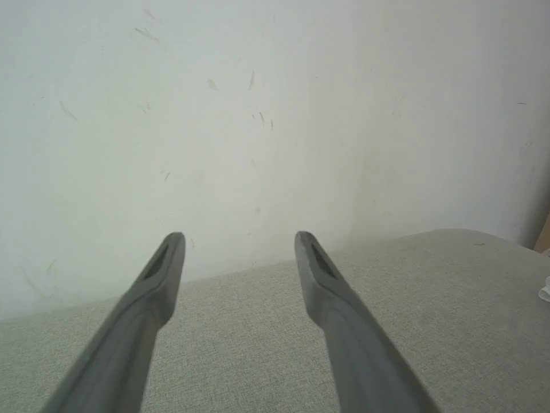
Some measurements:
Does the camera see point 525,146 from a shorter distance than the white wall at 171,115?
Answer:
nope
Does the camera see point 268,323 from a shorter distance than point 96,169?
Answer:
yep
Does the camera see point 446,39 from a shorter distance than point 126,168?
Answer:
nope
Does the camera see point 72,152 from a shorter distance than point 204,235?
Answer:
yep
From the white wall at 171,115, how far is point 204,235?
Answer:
The distance is about 0.208 metres.
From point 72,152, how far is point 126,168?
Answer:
Looks like 0.073 metres.
